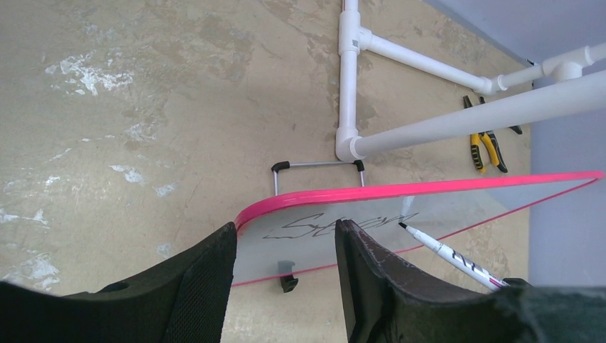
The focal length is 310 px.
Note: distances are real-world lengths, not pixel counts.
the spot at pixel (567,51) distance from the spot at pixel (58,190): 1.04m
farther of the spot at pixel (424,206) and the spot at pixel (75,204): The spot at pixel (75,204)
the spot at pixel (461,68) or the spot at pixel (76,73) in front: The spot at pixel (76,73)
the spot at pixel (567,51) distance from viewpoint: 0.74m
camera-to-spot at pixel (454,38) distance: 0.64m
